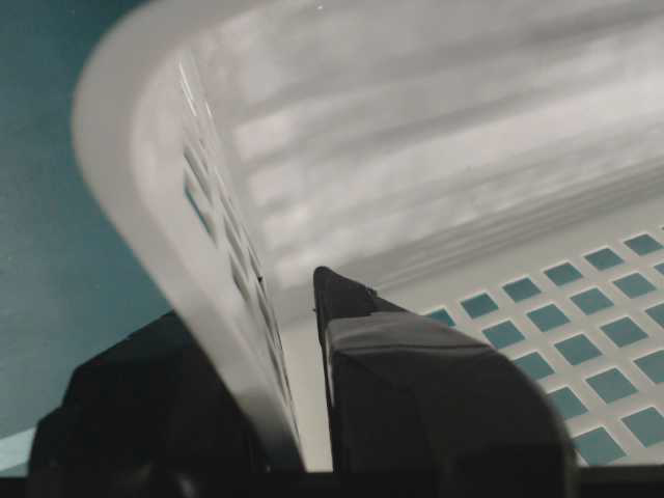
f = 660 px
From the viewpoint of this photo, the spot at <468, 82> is 211 millimeters away.
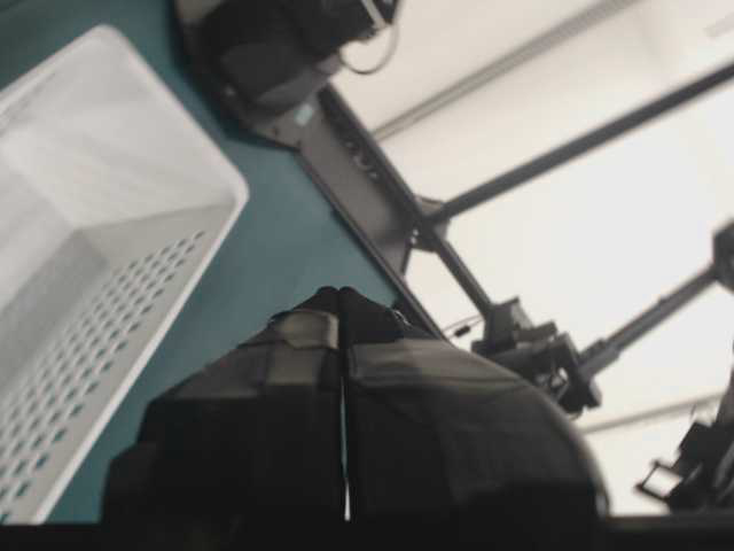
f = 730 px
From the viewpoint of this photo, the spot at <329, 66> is 671 millimeters away.
